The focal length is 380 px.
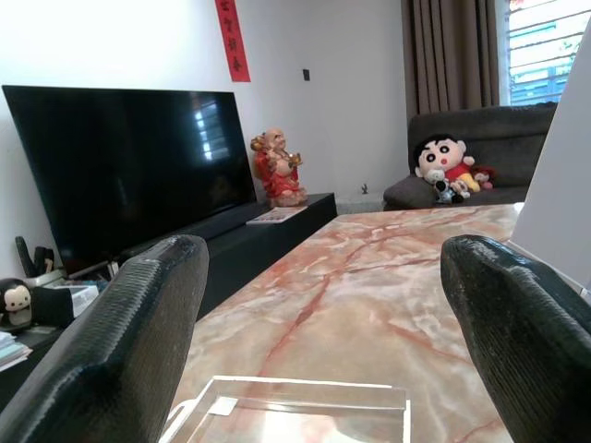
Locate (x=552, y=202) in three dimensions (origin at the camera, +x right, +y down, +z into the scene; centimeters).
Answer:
(16.2, -0.9, 22.7)

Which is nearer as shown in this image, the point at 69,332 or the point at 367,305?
the point at 69,332

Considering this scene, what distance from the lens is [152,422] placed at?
0.221 ft

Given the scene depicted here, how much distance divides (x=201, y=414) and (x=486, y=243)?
0.325 metres

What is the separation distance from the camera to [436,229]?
0.721 metres

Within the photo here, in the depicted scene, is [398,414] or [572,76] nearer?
[572,76]

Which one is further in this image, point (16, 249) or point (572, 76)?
point (16, 249)

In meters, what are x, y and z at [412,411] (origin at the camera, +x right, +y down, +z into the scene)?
(0.096, 0.154, 0.292)

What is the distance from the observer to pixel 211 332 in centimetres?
48.4

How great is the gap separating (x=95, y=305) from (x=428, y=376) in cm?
33.1

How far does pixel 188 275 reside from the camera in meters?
0.084

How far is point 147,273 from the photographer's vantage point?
0.232 feet

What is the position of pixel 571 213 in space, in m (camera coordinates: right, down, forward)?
(0.162, -0.002, 0.211)

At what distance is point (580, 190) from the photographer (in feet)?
0.679

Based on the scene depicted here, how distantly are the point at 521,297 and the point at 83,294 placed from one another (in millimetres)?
1183

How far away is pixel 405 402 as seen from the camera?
300mm

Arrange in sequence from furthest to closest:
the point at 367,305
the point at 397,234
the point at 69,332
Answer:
1. the point at 397,234
2. the point at 367,305
3. the point at 69,332

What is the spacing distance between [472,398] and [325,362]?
138mm

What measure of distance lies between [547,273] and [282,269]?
0.608m

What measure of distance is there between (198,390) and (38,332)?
848 millimetres

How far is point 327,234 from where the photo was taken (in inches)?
32.48

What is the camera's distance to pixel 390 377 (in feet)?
1.098

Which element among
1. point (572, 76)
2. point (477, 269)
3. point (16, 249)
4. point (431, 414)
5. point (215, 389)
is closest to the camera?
point (477, 269)
